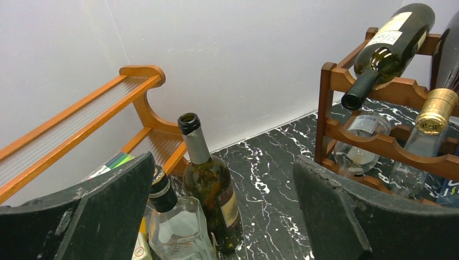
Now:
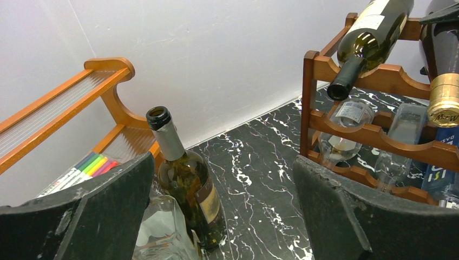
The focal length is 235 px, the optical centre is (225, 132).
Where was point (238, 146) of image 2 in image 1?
[258, 154]
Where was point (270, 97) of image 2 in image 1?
[291, 108]
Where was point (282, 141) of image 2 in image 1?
[301, 152]
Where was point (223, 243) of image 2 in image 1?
[239, 248]
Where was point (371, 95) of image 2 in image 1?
[394, 110]
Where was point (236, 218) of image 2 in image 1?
[253, 224]
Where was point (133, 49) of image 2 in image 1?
[164, 57]
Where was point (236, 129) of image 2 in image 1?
[256, 137]
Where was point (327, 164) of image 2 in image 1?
[347, 177]
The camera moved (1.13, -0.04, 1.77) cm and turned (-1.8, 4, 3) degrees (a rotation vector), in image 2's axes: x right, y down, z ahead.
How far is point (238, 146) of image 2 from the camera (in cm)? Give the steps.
Same point in image 1: (258, 154)
Lens distortion: small
With the camera's turn undone = (258, 154) rotated by (1.8, -4, -3) degrees = (242, 145)
Parallax in x = 242 - 238 = 4 px, too small to triangulate
Depth by eye: about 63.2 cm
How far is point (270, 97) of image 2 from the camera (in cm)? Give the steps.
Same point in image 1: (291, 108)
Lens distortion: small
With the camera's turn undone = (291, 108) rotated by (1.8, -4, -3) degrees = (272, 98)
Parallax in x = 272 - 270 = 2 px, too small to triangulate
Depth by eye: about 73.1 cm
